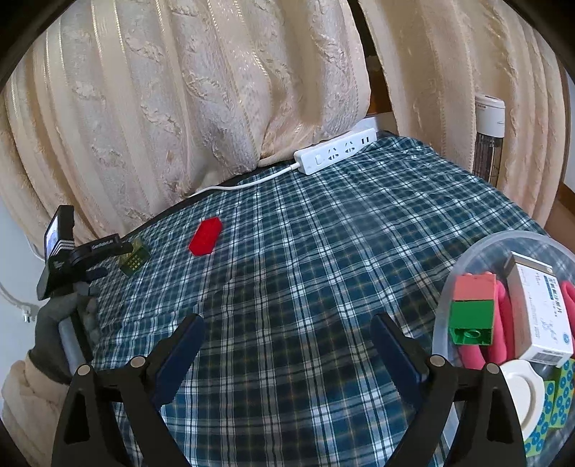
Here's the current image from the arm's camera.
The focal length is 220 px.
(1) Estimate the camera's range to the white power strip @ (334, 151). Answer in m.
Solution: About 0.384 metres
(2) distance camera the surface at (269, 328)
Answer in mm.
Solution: About 193 millimetres
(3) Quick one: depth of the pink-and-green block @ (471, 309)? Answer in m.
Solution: About 0.100 metres
